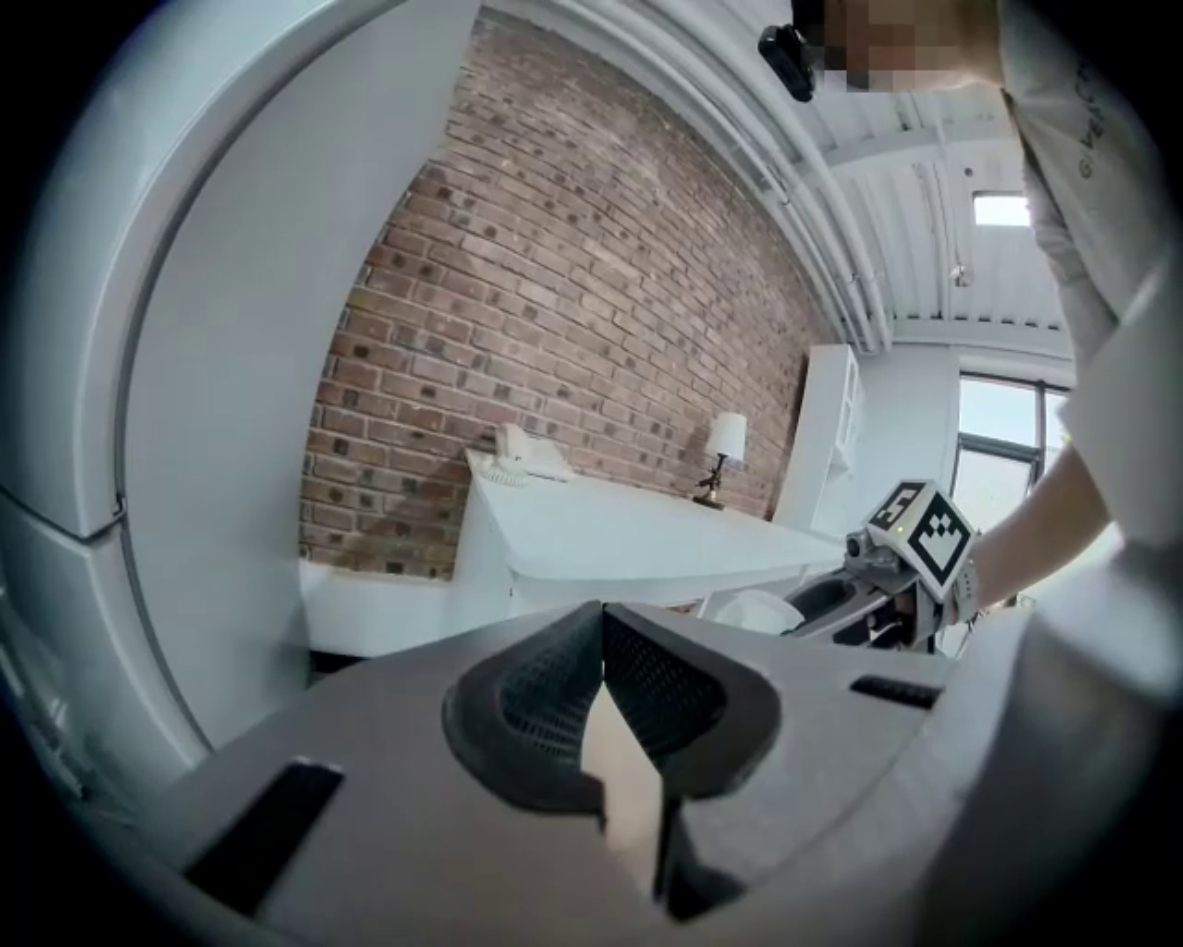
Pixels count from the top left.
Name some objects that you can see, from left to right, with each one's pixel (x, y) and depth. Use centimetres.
- white telephone: [520, 455], 53.0 cm
- white table lamp: [729, 431], 99.9 cm
- white cabinet: [817, 491], 133.1 cm

